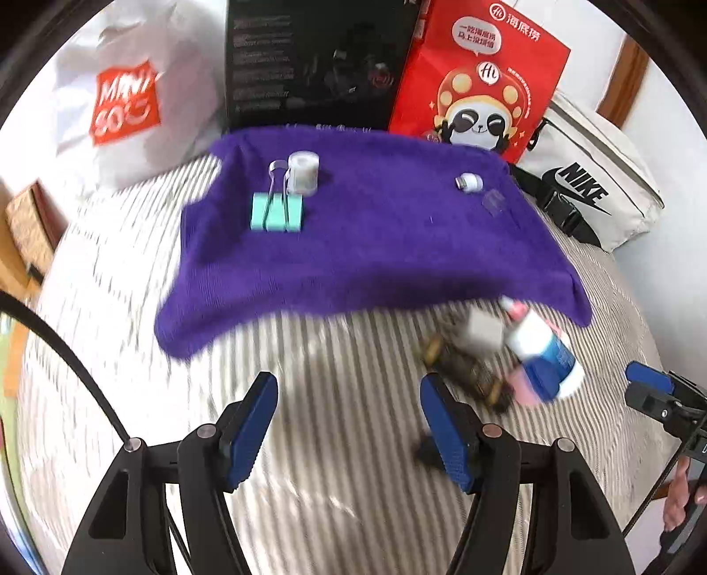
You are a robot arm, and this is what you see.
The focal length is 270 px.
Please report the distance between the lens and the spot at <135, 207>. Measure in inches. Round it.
8 in
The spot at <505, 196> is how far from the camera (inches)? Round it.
11 in
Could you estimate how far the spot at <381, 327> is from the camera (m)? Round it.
0.19 m
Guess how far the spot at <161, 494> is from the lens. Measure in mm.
55 mm
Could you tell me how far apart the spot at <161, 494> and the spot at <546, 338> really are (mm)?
236 mm
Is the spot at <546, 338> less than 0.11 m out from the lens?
No
